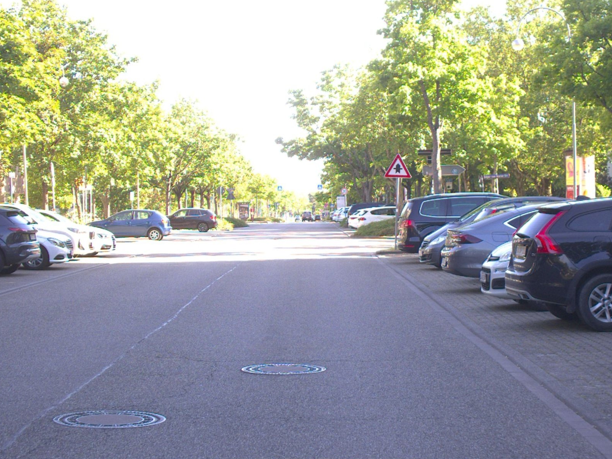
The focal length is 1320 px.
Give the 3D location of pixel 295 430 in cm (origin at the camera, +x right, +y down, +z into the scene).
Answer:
(-7, 136, 899)

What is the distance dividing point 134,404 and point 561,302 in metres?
6.55

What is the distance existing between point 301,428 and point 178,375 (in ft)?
10.3

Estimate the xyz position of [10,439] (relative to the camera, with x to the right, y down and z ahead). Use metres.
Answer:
(-1.92, 1.36, 8.58)

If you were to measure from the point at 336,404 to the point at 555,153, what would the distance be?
2408 inches

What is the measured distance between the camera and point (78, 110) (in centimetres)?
5938

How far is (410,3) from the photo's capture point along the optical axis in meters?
42.2

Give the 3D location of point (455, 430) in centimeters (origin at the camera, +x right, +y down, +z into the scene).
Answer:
(103, 137, 905)

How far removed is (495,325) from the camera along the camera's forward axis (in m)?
16.6

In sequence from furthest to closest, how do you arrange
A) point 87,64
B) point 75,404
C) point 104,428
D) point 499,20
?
point 499,20, point 87,64, point 75,404, point 104,428

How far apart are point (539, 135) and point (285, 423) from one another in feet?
185

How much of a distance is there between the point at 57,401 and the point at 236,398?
4.57 feet

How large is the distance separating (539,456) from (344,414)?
1.92 meters

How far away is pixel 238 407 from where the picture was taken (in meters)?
9.92

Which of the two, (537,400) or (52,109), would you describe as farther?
(52,109)

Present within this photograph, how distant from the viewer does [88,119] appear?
59922 mm

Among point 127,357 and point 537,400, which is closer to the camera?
point 537,400

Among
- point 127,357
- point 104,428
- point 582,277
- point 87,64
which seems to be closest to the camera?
point 104,428

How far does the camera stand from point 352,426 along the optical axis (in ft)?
30.0

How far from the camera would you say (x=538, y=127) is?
6426cm

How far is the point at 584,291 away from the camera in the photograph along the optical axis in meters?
14.8

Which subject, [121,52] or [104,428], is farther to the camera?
[121,52]

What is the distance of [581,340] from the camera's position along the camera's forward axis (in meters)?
14.6
